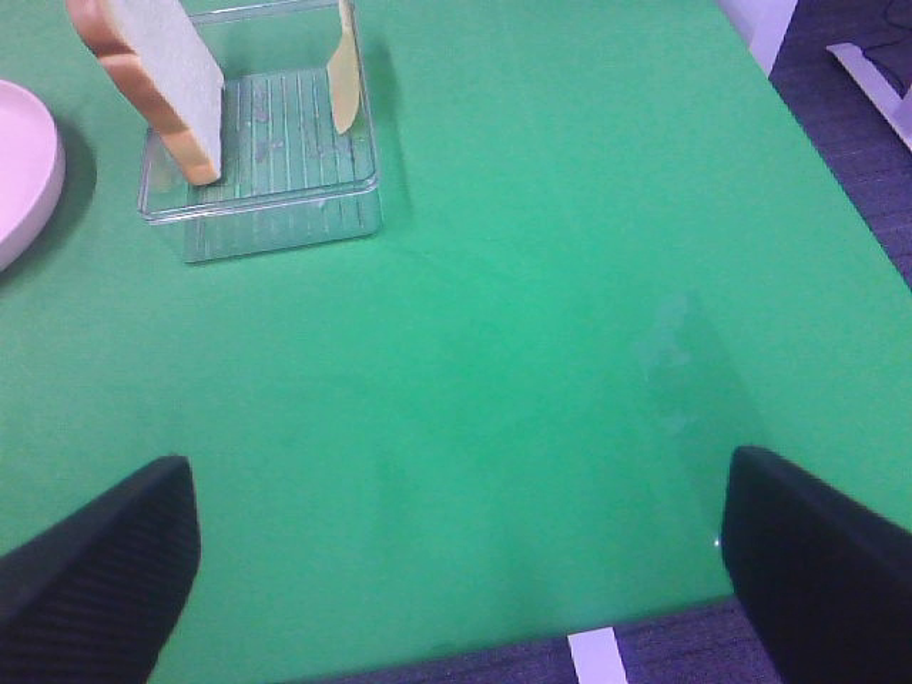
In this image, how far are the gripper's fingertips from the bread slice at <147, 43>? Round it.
15 inches

